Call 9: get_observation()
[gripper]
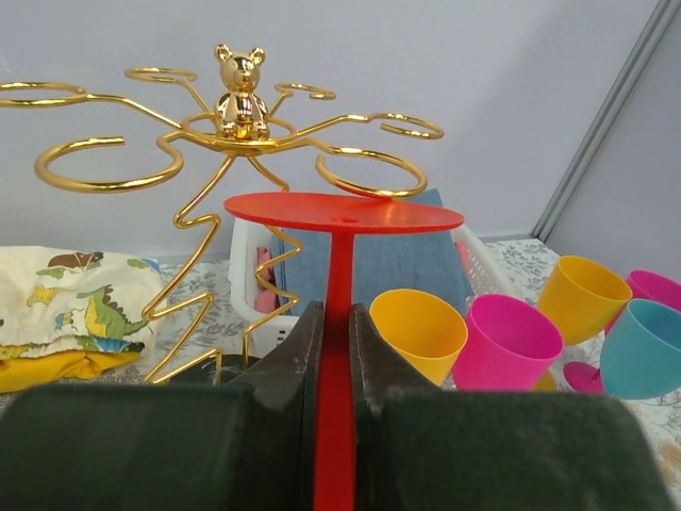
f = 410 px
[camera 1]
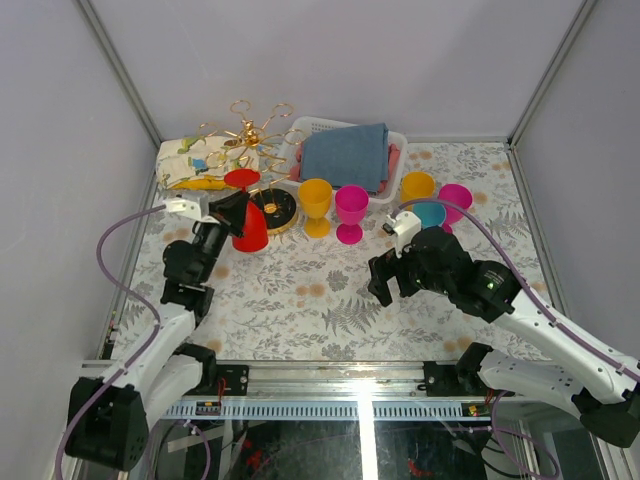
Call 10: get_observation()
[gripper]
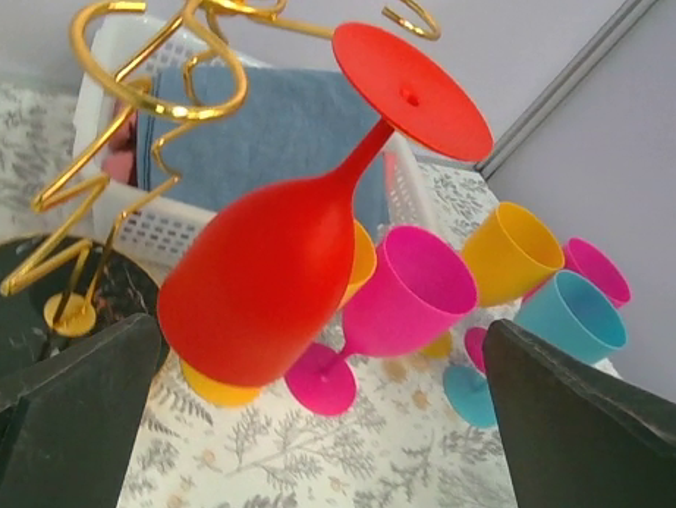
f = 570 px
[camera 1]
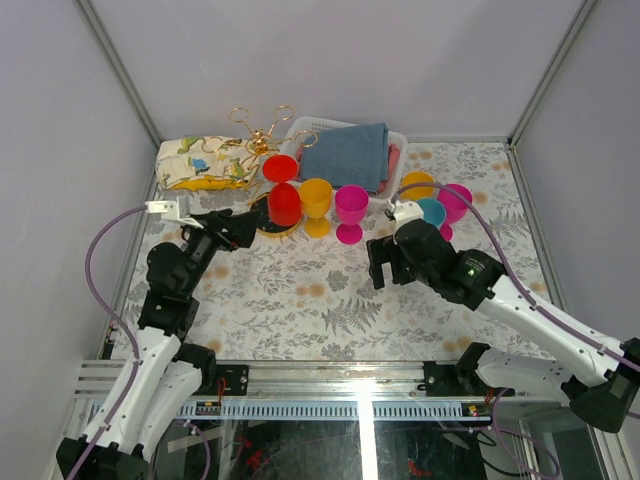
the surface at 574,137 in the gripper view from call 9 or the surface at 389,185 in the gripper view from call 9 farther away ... The surface at 574,137 in the gripper view from call 9.
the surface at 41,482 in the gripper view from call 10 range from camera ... 3.6 inches.
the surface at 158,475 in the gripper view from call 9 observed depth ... 1.2 inches.
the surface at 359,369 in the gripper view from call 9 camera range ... 3.5 inches.
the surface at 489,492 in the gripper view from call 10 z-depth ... 21.0 inches.
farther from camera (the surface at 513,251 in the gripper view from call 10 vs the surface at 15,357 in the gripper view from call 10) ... The surface at 513,251 in the gripper view from call 10.
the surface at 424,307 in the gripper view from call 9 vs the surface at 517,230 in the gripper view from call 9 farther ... The surface at 517,230 in the gripper view from call 9.
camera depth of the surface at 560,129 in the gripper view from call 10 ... 37.8 inches.
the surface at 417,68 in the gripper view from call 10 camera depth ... 9.2 inches.
